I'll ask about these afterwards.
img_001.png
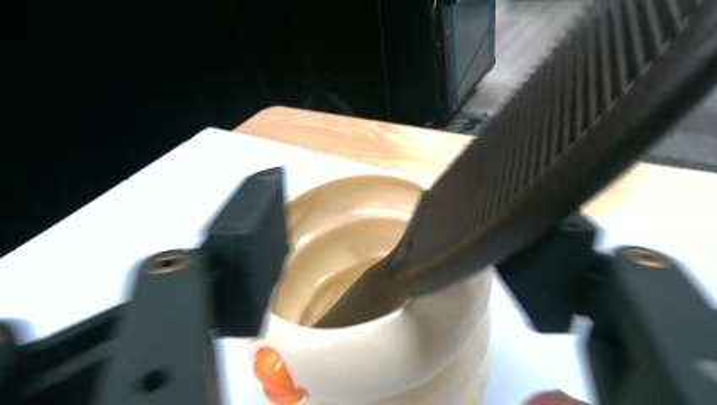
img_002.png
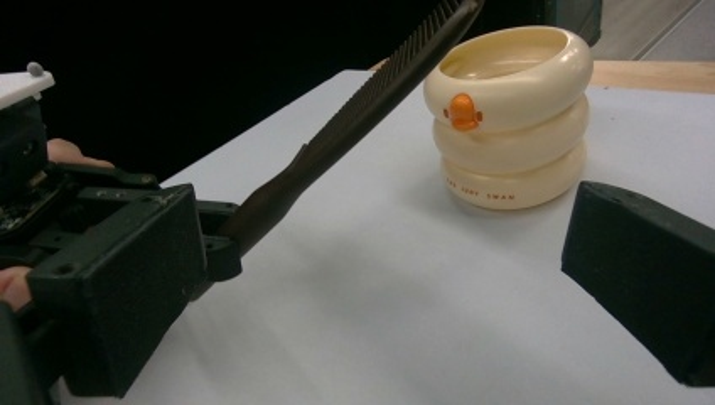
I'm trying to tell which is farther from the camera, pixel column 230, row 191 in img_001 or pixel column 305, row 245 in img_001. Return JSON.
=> {"result": "pixel column 230, row 191 in img_001"}
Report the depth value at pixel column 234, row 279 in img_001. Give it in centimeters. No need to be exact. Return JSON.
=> {"result_cm": 8}
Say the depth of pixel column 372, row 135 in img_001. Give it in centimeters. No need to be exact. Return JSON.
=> {"result_cm": 42}
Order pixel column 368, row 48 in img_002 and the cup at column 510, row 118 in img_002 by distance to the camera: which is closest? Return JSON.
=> {"result": "cup at column 510, row 118 in img_002"}
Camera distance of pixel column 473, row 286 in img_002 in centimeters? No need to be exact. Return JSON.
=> {"result_cm": 23}
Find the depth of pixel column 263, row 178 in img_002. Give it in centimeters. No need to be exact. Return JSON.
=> {"result_cm": 42}
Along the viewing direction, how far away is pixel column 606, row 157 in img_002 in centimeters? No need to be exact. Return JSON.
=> {"result_cm": 27}
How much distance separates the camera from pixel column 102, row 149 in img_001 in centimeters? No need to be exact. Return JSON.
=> {"result_cm": 98}
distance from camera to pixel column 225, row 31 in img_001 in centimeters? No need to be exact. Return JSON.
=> {"result_cm": 114}
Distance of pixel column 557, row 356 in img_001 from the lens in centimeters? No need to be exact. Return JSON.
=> {"result_cm": 18}
